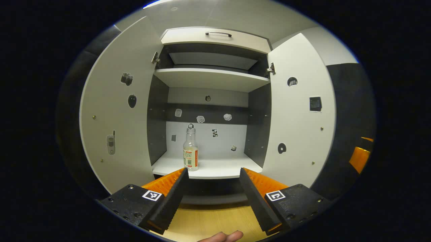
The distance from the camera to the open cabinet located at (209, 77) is 0.416 metres.
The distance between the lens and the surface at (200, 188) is 0.483 metres.
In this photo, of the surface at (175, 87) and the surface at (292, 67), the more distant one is the surface at (175, 87).
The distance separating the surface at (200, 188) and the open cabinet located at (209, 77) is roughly 0.637 metres.
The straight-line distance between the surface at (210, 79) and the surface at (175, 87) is 0.263 metres.
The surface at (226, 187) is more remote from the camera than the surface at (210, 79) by 0.078 metres.
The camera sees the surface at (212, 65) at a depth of 0.584 metres.
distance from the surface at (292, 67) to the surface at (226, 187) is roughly 0.705 metres
